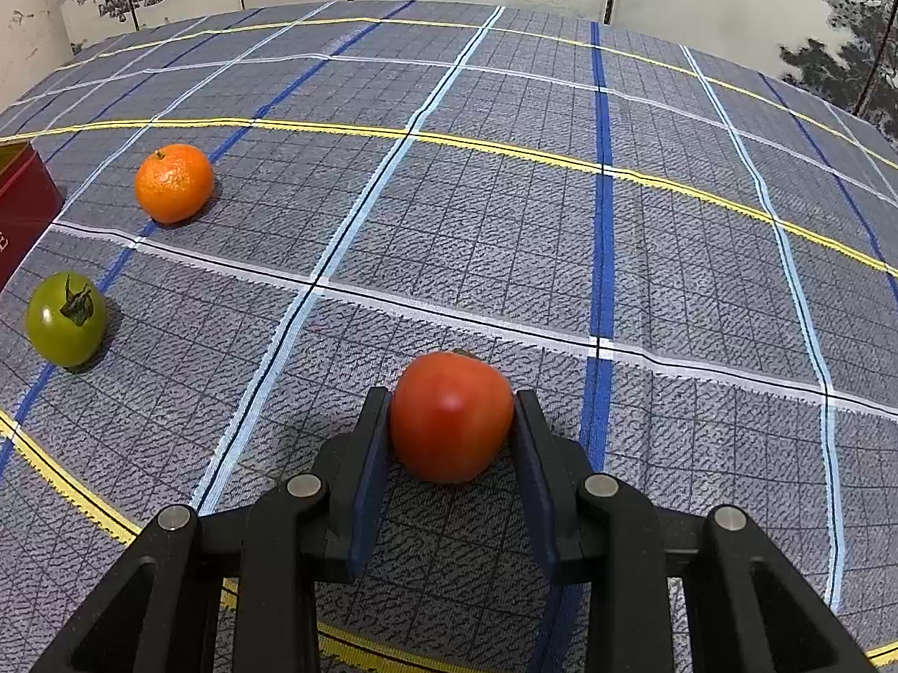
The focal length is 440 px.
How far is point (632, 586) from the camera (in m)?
0.050
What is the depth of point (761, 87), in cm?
33.5
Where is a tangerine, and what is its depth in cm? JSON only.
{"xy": [176, 175], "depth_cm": 16.4}
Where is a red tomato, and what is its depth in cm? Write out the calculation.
Pixel: (451, 407)
Edges: (392, 397), (503, 440)
Size in pixels = √((503 - 392)² + (440 - 397)²) = 119 px
Real size ≈ 2.9 cm
Distance = focal length · real size / size in pixels = 440 · 2.9 / 119 = 10.7 cm
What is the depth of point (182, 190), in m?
0.167
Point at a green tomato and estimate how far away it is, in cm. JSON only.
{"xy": [77, 336], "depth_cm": 11.8}
